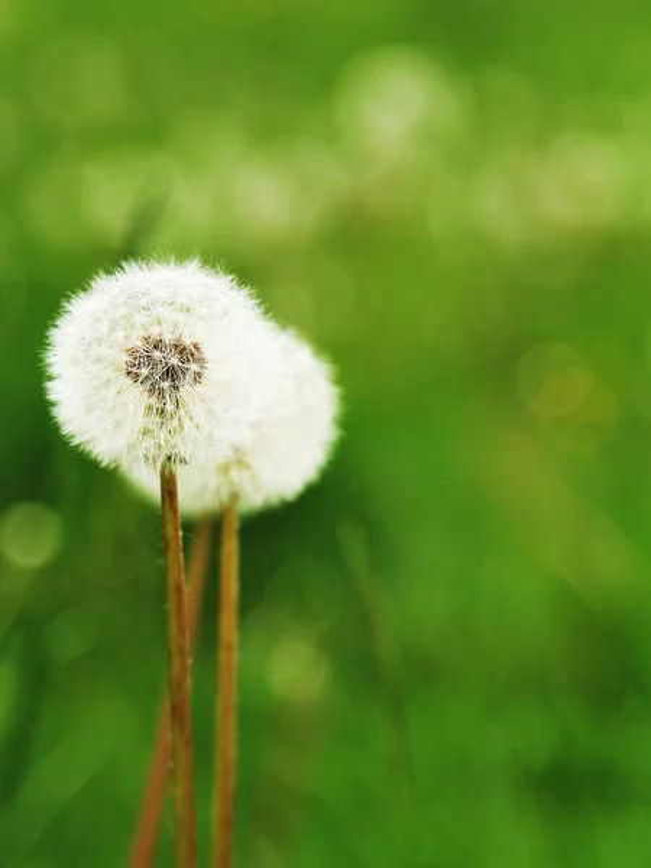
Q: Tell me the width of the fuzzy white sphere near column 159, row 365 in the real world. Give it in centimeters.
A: 4.4 centimeters
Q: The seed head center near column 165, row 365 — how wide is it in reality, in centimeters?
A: 1.5 centimeters
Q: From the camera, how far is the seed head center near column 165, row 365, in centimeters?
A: 34.1 centimeters
